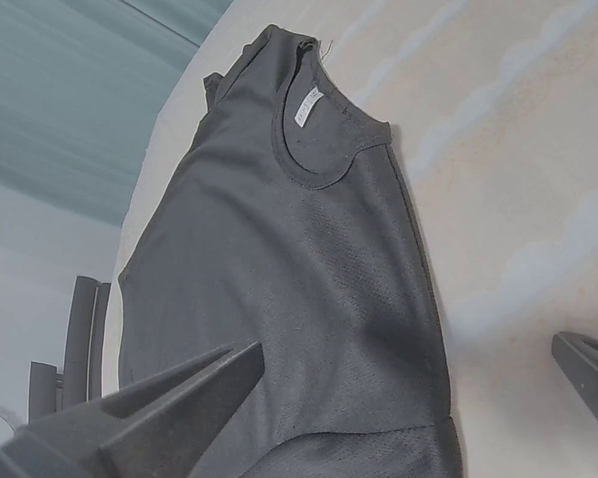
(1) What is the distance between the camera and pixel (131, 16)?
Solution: 129.7 cm
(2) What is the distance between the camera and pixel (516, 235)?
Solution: 9.4 cm
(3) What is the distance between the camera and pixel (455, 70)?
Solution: 13.1 cm
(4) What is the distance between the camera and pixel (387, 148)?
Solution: 15.3 cm
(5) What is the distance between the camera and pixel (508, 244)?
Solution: 9.6 cm
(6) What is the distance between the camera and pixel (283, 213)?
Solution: 21.6 cm
